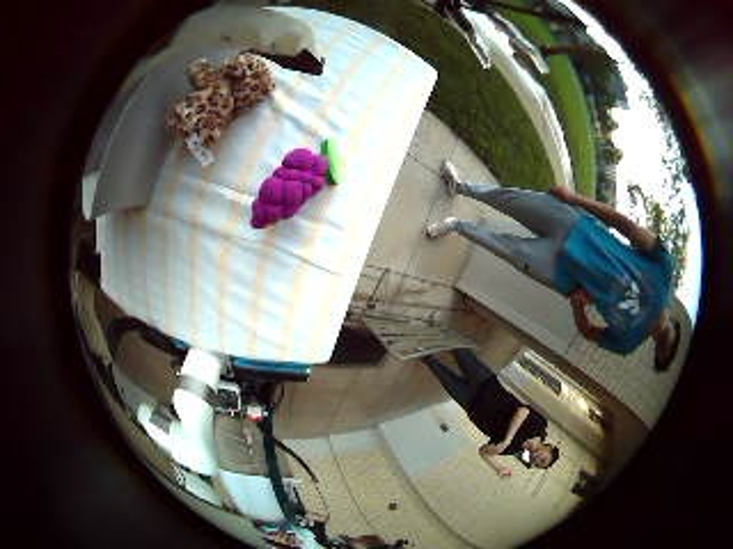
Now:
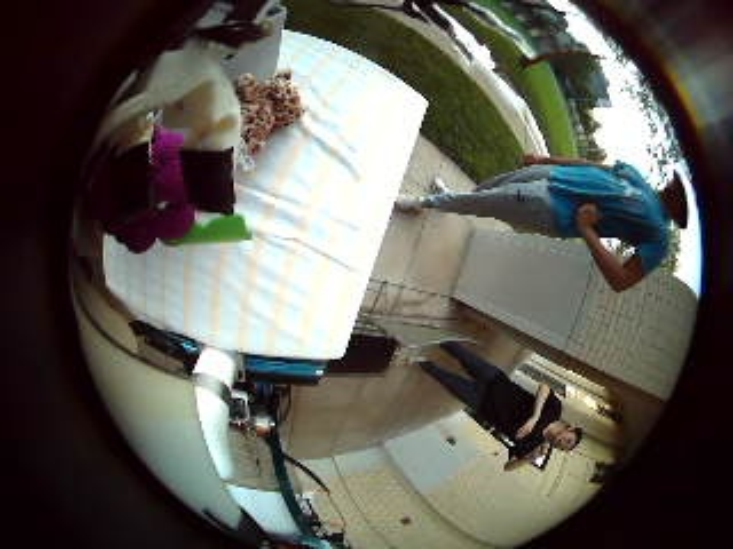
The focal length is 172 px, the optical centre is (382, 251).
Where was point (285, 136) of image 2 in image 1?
[251, 117]
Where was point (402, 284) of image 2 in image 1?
[404, 272]
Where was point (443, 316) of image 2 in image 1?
[445, 306]
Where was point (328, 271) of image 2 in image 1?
[307, 276]
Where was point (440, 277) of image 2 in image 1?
[445, 268]
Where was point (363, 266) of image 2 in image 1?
[347, 270]
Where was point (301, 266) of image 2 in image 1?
[275, 271]
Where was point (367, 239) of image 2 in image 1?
[354, 239]
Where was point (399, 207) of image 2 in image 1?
[404, 188]
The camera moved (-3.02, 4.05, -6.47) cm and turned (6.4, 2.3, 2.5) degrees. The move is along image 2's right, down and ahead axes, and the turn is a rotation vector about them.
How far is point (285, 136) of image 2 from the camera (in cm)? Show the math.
In image 1: (251, 117)
Lens distortion: too large to triangulate
Estimated depth ≈ 24.6 cm
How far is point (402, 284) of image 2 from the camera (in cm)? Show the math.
In image 1: (404, 272)
Lens distortion: small
Without the rotation = (404, 272) rotated by (-6.4, -2.3, -2.5) degrees = (399, 291)
Disparity in y = 291 - 284 = 7 px, too small to triangulate
Estimated depth ≈ 138.8 cm
